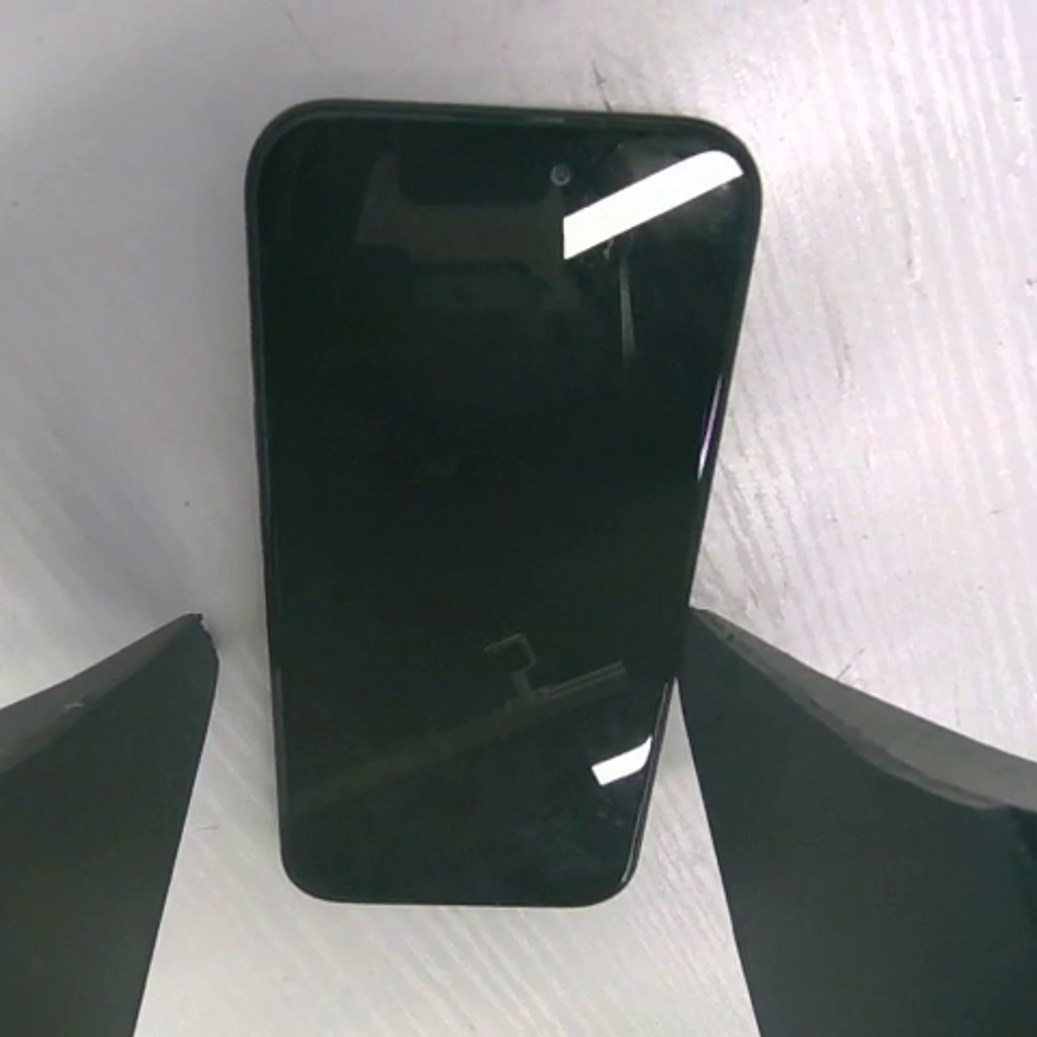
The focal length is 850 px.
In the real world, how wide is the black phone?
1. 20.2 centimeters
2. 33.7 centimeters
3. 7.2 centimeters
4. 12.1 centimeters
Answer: 3. 7.2 centimeters
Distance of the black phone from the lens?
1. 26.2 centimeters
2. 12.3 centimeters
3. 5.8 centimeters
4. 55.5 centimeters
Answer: 2. 12.3 centimeters
